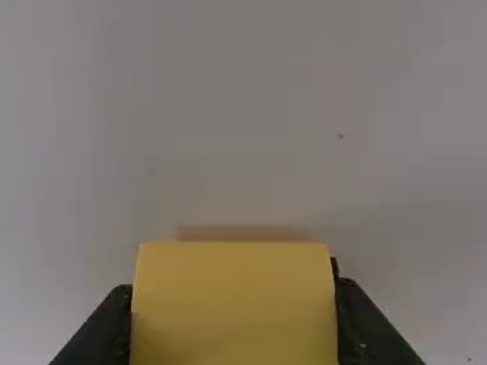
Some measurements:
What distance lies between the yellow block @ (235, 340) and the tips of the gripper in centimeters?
1.6 cm
